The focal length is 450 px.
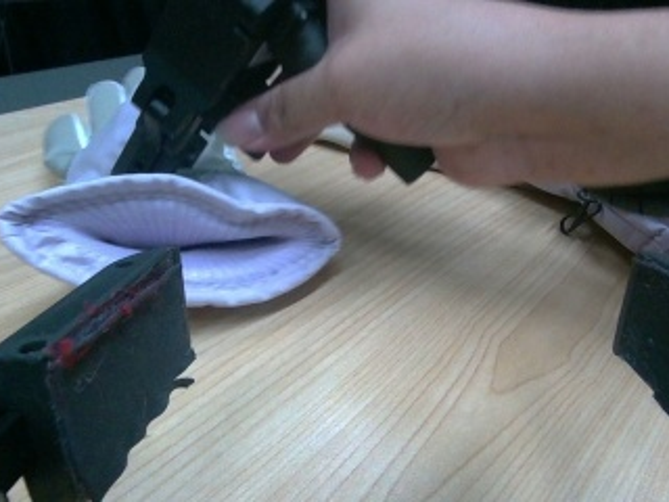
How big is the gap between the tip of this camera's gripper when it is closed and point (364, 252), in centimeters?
11.1

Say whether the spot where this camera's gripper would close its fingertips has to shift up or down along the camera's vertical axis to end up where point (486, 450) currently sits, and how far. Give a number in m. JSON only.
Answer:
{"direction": "down", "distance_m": 0.054}

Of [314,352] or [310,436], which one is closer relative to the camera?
[310,436]

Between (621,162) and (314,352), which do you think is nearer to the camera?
(621,162)

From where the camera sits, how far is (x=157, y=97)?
16.9 centimetres

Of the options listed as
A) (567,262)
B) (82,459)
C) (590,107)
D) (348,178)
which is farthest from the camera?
(348,178)

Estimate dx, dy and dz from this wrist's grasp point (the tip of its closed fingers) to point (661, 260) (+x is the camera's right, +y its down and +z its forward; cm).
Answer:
(4.2, -0.5, -3.4)

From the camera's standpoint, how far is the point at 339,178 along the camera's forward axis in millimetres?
290

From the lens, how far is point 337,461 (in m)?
0.14

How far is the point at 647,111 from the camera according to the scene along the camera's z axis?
0.390 ft

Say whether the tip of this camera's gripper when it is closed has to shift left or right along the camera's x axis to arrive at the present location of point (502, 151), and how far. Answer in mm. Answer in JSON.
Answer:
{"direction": "right", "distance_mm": 40}

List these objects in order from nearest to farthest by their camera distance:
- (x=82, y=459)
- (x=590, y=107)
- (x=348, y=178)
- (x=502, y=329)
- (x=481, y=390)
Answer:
(x=82, y=459) → (x=590, y=107) → (x=481, y=390) → (x=502, y=329) → (x=348, y=178)

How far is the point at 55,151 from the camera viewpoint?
286 millimetres

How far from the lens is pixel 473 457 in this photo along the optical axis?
13.4 cm

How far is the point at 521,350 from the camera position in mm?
167

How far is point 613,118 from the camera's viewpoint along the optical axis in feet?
0.41

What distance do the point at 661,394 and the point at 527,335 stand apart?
3.91 inches

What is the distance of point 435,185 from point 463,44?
150 millimetres

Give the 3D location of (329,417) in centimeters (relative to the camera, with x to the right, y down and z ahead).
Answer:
(-0.1, 5.4, 14.8)

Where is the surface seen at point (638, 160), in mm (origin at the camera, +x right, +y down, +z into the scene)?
(91, -27, 129)

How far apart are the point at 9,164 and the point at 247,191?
0.774 ft

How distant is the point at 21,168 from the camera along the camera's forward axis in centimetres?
32.0

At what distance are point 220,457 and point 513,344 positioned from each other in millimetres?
111

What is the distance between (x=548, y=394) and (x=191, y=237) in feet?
0.47

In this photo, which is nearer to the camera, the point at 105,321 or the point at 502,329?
the point at 105,321

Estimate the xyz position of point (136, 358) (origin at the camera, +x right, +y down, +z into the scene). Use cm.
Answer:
(-3.3, 1.8, 7.8)

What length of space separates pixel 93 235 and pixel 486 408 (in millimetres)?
150
